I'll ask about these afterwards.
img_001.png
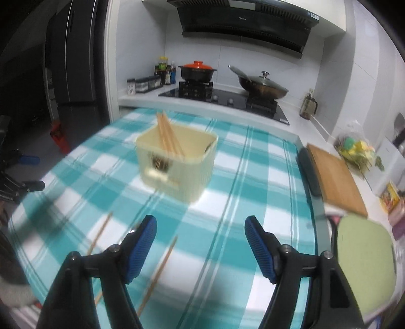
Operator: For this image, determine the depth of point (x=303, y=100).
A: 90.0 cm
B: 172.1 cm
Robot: A
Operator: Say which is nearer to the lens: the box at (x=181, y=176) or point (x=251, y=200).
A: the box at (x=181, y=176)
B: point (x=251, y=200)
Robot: A
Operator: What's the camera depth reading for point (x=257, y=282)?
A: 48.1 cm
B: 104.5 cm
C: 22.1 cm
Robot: C
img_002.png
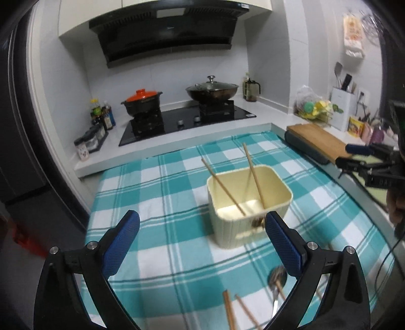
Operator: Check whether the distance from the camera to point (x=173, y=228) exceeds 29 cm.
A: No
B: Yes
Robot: B
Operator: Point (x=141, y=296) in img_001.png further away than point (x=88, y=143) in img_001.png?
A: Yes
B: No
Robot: B
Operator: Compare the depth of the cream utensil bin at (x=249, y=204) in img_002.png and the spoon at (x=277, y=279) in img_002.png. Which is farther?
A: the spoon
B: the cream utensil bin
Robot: B
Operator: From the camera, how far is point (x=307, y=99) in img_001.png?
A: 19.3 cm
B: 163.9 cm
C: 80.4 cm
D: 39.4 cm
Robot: C
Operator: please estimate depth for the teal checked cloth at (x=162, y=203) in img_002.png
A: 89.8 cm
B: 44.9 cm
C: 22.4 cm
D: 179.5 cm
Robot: B
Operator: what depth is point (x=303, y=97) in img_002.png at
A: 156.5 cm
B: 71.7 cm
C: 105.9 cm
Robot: B
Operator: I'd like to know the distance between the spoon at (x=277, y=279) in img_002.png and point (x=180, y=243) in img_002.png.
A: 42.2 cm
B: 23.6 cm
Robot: B
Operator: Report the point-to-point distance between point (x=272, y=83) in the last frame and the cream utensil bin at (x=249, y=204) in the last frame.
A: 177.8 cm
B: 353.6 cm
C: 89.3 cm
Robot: C
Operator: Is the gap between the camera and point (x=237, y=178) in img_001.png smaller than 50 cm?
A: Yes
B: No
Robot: A
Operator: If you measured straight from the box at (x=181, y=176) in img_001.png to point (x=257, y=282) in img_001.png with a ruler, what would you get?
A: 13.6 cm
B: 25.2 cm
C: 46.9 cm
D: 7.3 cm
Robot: B
